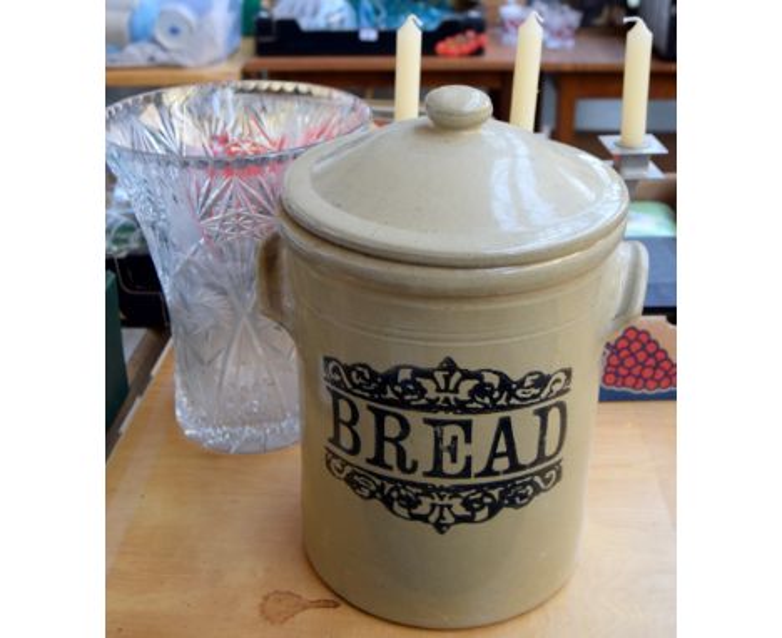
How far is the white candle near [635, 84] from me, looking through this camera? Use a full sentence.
The image puts the white candle near [635, 84] at a depth of 110.3 centimetres.
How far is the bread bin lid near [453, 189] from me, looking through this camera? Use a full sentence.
The image puts the bread bin lid near [453, 189] at a depth of 92.6 centimetres.
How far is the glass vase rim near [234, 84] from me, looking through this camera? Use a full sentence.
The image puts the glass vase rim near [234, 84] at a depth of 123.9 centimetres.
